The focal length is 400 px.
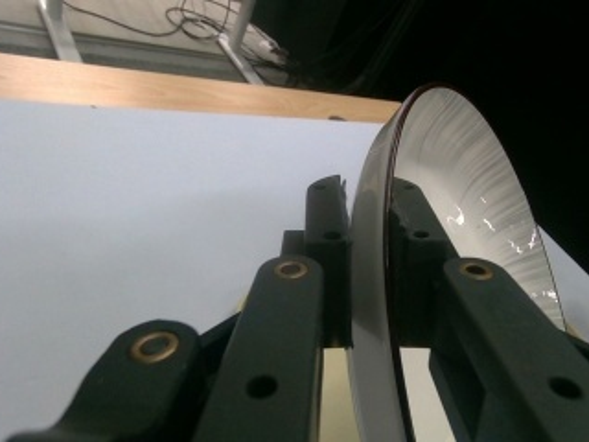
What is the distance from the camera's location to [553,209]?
3.521 ft

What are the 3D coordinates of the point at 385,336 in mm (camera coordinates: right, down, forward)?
(18, 23, 79)

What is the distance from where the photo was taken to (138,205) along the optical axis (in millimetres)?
314

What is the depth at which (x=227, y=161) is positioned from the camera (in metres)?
0.40

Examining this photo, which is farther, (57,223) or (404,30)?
(404,30)

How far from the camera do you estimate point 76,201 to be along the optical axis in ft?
0.96

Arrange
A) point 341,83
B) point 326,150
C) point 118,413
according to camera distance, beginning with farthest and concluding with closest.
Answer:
point 341,83 > point 326,150 > point 118,413

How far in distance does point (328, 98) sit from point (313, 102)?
0.05 meters

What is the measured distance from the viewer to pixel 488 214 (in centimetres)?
19.0

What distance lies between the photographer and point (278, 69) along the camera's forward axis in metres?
2.04

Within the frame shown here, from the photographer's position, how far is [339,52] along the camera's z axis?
1.73m

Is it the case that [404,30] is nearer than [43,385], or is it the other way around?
[43,385]

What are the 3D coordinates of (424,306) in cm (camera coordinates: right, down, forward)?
(2.8, 1.8, 8.4)

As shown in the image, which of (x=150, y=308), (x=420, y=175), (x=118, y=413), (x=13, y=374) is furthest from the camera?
(x=150, y=308)

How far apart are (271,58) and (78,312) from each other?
6.530ft

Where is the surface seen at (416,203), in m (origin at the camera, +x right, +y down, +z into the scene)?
(0.031, -0.004, 0.097)

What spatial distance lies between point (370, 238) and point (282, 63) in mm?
2092

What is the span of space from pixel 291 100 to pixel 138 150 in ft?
0.94

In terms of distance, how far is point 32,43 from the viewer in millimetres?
1372

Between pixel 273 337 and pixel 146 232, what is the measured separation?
10.29 inches

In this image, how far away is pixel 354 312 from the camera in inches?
3.50

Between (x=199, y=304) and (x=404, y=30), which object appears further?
(x=404, y=30)

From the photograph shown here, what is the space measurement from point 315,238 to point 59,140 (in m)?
0.31
